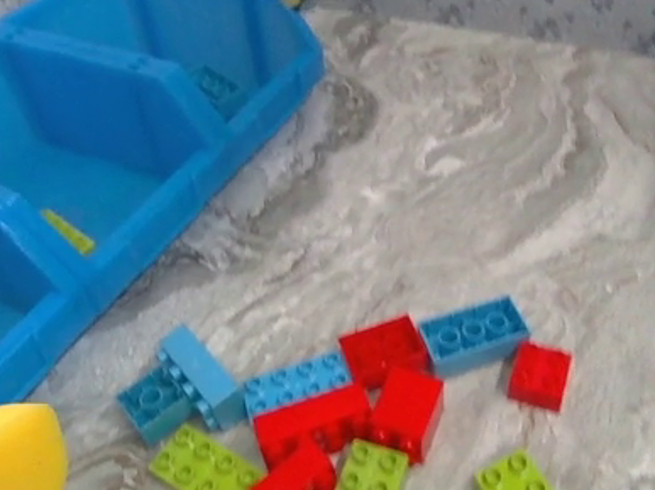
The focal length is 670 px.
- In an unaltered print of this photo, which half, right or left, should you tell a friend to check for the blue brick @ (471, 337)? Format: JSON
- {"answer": "right"}
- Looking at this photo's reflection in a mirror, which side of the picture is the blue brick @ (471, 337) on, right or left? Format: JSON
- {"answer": "left"}
